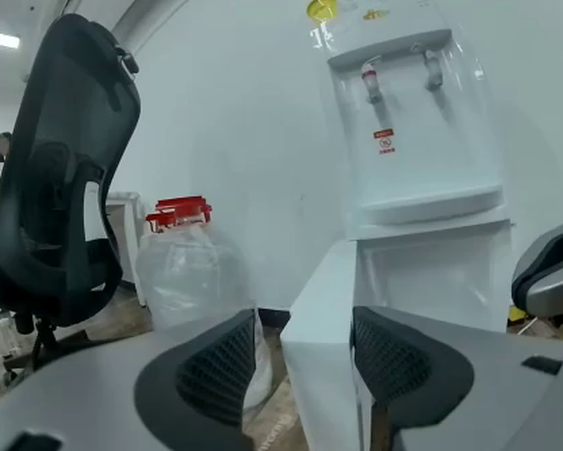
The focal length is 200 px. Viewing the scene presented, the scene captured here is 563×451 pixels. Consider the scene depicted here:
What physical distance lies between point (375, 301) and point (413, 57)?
1.565 ft

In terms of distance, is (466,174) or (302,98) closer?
(466,174)

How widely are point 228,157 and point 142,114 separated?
101.4 centimetres

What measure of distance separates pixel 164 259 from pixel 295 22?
969 millimetres

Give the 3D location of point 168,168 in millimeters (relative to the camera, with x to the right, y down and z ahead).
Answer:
(-649, -315, 1075)

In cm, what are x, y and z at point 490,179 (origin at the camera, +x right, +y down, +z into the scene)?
(33.2, -6.9, 22.6)

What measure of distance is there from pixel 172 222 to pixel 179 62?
3.944 feet

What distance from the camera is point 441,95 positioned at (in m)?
0.253

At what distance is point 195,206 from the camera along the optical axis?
1.447ft

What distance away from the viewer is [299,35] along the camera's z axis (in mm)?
614

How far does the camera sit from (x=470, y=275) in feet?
0.978

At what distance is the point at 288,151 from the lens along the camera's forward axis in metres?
0.700

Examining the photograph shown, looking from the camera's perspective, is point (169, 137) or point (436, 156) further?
point (169, 137)

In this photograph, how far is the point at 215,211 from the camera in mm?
911

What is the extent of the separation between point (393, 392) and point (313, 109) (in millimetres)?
745

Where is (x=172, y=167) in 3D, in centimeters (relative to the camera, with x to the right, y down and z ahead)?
(-61.2, -31.6, 105.4)

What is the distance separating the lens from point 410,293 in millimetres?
401

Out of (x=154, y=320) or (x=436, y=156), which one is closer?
(x=436, y=156)

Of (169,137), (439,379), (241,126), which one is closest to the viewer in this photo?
(439,379)

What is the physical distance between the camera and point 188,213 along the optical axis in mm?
445

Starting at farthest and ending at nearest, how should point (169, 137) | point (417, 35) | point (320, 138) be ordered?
point (169, 137), point (320, 138), point (417, 35)

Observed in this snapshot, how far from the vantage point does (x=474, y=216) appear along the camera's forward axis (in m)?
0.232

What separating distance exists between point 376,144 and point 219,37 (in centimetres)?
110.0
